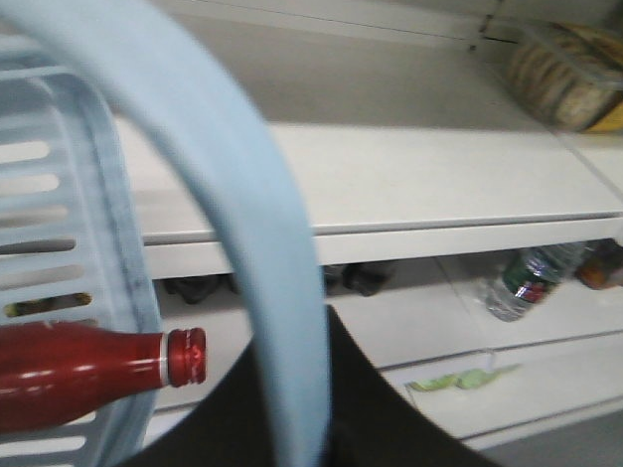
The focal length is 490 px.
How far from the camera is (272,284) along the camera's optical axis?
2.75 inches

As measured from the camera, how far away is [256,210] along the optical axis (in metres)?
0.070

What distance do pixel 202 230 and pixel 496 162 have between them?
0.382 m

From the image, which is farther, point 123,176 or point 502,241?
point 502,241

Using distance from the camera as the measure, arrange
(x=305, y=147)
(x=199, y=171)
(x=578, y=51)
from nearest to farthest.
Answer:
(x=199, y=171) < (x=305, y=147) < (x=578, y=51)

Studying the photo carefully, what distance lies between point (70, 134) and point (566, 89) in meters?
0.579

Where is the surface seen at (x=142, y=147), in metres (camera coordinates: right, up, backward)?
(-0.135, 0.069, -0.386)

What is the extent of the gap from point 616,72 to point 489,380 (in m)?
0.508

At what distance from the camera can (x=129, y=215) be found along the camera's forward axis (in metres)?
0.276

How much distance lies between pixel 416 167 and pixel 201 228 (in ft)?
0.841

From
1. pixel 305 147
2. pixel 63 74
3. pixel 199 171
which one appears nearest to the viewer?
pixel 199 171

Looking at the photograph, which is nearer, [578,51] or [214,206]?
[214,206]

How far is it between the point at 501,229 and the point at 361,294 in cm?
30.3

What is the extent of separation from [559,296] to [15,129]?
90.0 cm

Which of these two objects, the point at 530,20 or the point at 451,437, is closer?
the point at 451,437

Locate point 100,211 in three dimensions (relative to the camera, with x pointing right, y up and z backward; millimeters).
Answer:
(-125, 13, -288)

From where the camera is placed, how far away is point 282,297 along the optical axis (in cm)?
7.1

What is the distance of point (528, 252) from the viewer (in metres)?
0.742

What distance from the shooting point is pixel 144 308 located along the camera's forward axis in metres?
0.288

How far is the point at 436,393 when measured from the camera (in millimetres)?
801

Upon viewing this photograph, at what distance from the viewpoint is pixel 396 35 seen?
687 mm

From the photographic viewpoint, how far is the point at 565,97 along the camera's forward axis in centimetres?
62.0

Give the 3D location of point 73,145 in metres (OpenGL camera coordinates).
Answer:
(-0.140, 0.052, -0.285)
